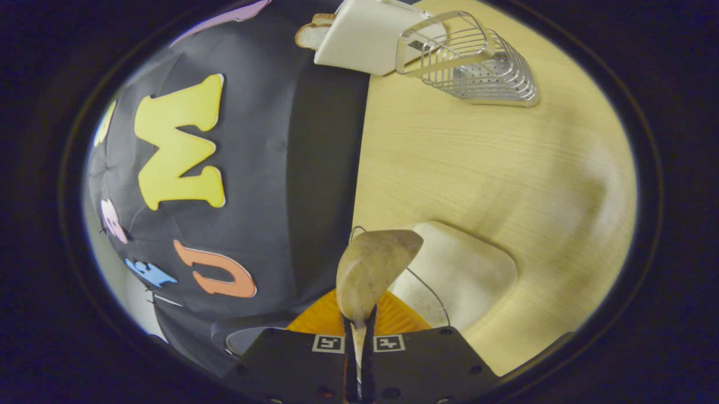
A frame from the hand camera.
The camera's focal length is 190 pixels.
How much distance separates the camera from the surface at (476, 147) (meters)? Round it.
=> 0.20 meters.
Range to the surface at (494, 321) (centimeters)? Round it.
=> 15 centimeters.
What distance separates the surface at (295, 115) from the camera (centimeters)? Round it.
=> 37 centimeters.
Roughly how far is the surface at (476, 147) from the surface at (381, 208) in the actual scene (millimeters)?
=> 244 millimeters.
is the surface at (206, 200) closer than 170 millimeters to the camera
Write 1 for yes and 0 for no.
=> 0
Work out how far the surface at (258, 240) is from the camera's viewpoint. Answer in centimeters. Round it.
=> 47 centimeters.
